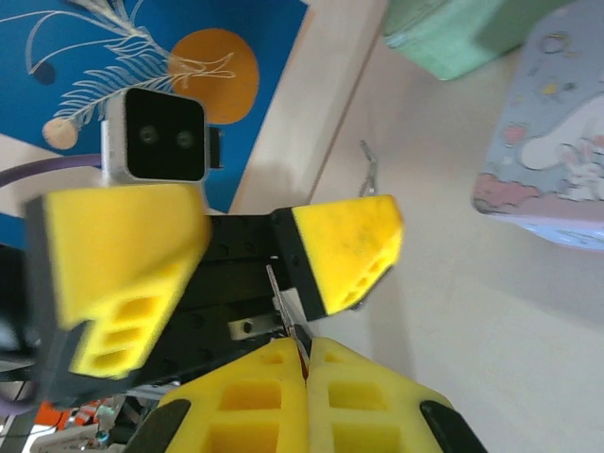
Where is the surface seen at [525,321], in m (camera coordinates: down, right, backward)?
(0.064, 0.152, -0.249)

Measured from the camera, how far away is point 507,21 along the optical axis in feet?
1.03

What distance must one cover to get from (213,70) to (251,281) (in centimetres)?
58.1

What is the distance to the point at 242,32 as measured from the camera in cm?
66.1

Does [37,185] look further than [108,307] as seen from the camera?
Yes

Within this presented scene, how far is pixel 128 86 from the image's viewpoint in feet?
2.06

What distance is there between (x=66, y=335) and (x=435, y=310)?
30.2 cm

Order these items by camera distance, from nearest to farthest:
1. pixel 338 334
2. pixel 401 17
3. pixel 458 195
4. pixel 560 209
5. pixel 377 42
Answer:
pixel 560 209 → pixel 458 195 → pixel 401 17 → pixel 338 334 → pixel 377 42

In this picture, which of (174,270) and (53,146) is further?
(53,146)

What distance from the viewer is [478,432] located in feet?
0.83

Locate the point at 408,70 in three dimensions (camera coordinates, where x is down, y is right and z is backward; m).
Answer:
(-0.223, 0.154, -0.525)

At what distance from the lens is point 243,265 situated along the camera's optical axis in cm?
18.5

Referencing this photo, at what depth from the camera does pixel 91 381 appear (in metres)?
0.11

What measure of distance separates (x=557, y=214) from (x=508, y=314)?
0.11m

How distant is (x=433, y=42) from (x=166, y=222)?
1.219 feet

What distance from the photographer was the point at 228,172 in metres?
0.71

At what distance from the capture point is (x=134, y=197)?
0.281 feet
